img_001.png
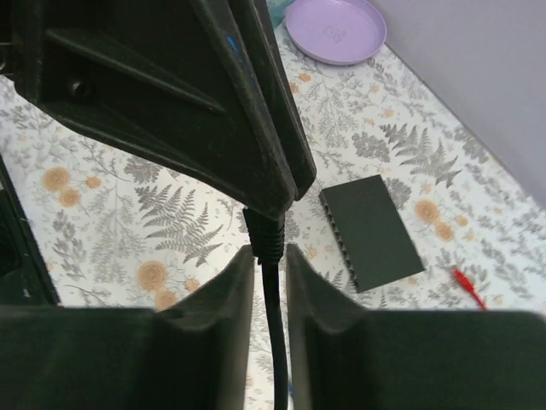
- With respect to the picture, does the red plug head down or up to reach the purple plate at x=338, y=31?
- Up.
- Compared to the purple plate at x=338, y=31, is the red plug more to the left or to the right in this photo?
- Right.
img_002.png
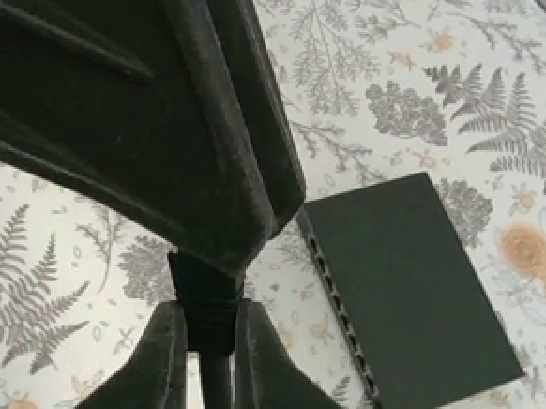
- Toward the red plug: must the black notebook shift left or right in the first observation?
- Right.
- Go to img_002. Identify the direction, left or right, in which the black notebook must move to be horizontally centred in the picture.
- Left.
